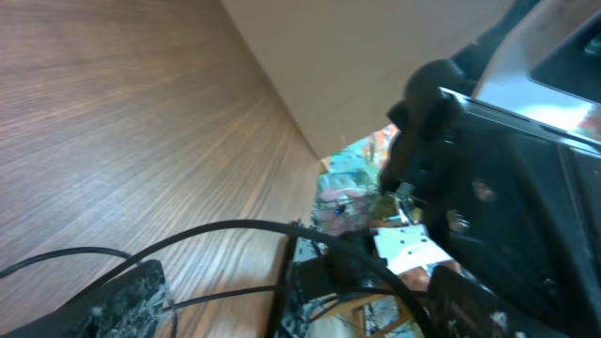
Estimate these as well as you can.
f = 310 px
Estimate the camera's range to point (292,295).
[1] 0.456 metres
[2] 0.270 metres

1

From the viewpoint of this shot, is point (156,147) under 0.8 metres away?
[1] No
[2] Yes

2

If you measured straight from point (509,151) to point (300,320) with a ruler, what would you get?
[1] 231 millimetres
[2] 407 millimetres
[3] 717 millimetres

2

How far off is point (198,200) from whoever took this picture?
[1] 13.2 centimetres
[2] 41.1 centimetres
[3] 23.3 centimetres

2

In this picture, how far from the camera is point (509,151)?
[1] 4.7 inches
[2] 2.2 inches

1

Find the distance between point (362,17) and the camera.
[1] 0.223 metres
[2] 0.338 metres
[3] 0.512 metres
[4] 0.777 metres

4

